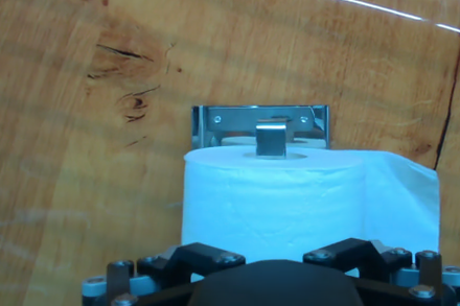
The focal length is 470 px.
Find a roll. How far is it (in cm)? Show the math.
Location: (271, 208)
Endpoints: (184, 201), (363, 208)
Size in the image = √((363 - 184)² + (208 - 201)²) = 179 px
Physical size ≈ 10.1 cm
Distance = focal length · physical size / size in the image = 470 · 10.1 / 179 = 26.5 cm
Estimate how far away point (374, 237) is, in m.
0.36
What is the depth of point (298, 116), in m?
0.35
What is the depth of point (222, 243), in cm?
24.8
